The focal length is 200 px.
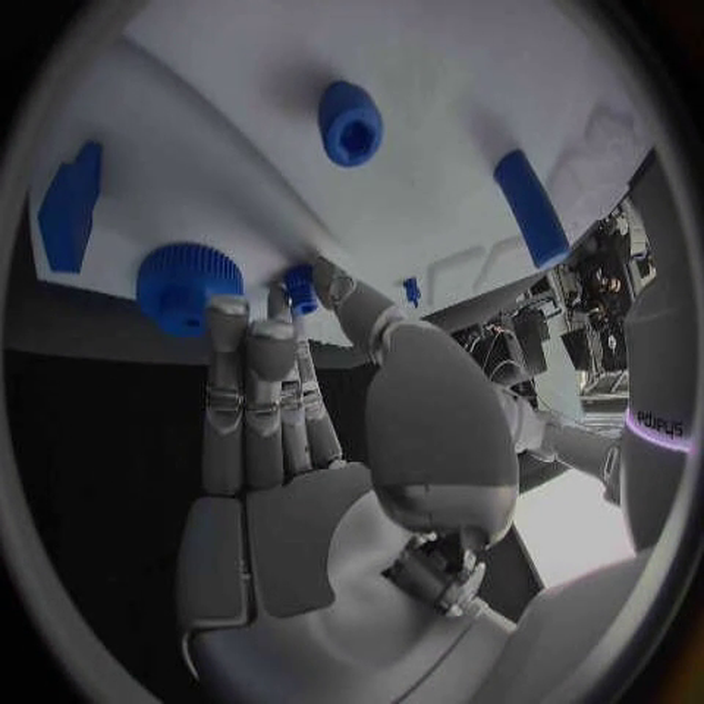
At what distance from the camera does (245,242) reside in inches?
3.26

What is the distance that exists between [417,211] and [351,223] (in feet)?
0.115

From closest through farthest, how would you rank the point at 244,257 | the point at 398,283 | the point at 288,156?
1. the point at 288,156
2. the point at 244,257
3. the point at 398,283

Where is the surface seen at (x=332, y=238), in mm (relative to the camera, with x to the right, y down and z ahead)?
(-8, -48, 100)

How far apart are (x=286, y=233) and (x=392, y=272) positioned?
0.295ft

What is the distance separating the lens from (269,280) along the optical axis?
0.389 feet

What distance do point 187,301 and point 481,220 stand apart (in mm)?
167

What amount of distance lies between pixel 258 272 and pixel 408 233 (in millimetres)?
89

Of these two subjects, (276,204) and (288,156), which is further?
(276,204)

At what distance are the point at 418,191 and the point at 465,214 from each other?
4.3 centimetres

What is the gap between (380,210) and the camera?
8.0 centimetres

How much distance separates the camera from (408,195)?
2.88 inches

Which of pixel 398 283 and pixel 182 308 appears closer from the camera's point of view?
pixel 182 308

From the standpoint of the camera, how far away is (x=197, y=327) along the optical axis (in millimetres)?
92

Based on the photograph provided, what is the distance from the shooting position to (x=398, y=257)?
130 mm

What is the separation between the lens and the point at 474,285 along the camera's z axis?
21.1cm

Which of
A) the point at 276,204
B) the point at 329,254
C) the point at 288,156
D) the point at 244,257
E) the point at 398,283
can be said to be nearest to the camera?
the point at 288,156

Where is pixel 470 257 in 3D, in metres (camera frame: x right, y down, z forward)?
(0.104, -0.063, 0.140)

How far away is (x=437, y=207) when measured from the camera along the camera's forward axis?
0.082m

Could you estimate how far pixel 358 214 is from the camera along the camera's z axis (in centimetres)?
7.7

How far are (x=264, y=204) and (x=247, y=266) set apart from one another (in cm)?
3.9

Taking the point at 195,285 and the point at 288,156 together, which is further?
the point at 195,285

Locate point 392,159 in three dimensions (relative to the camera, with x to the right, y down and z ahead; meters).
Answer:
(0.016, -0.053, 0.055)
